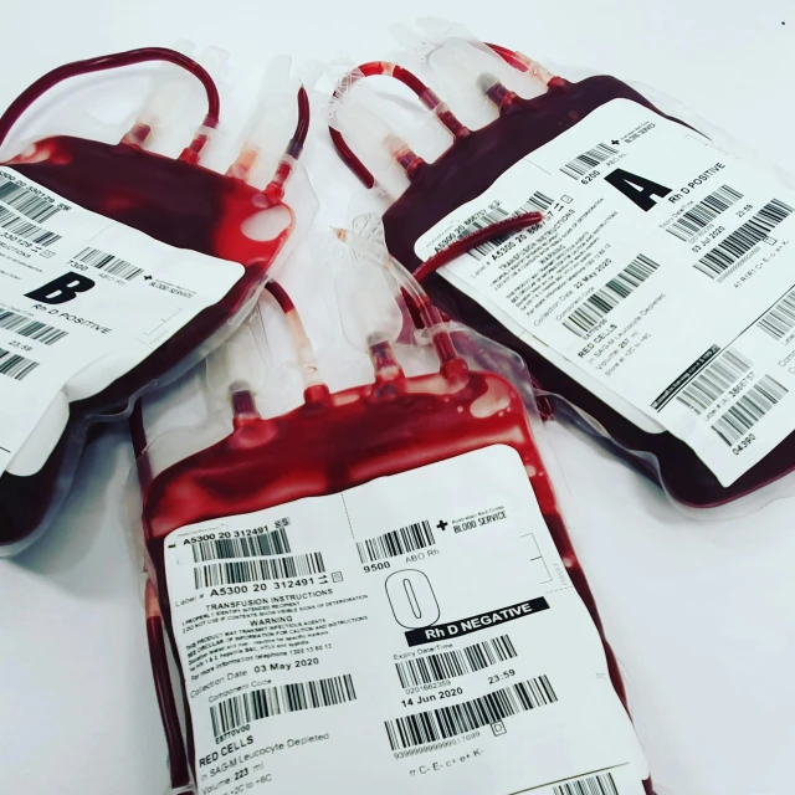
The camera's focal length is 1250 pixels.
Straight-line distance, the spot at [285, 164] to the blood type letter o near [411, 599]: 0.180 m.
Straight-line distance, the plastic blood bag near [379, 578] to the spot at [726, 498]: 0.106 m.
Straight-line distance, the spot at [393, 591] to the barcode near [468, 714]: 0.040 m.
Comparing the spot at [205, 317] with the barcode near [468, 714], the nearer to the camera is the barcode near [468, 714].
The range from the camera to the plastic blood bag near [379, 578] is 0.344 m.
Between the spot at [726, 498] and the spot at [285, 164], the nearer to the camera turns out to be the spot at [726, 498].
